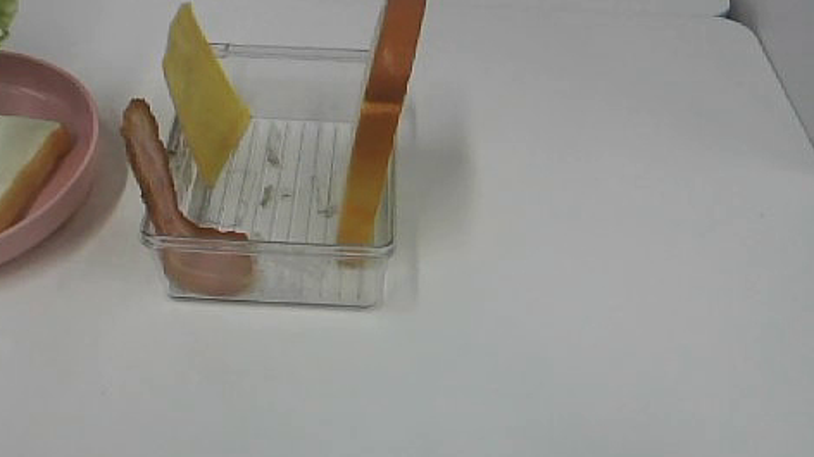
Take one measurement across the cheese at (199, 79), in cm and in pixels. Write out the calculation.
Physical size ≈ 8.8 cm
Edge pixels: (175, 16), (229, 156)
Size in the image = sqrt((229 - 175)^2 + (156 - 16)^2) = 150 px
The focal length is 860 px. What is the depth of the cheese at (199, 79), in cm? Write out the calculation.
Depth = focal length * physical size / size in the image = 860 * 8.8 / 150 = 50.5 cm
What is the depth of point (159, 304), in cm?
47.7
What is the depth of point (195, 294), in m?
0.47
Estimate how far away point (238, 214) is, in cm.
52.6
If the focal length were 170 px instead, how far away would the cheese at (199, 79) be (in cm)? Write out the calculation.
Depth = focal length * physical size / size in the image = 170 * 8.8 / 150 = 10.0 cm
